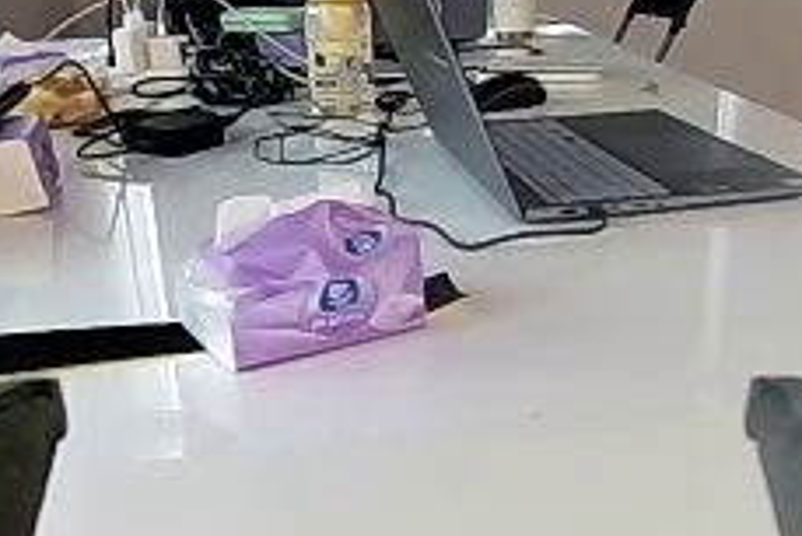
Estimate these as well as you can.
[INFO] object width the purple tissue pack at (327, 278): 8 cm
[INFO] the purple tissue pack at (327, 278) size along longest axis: 14 cm
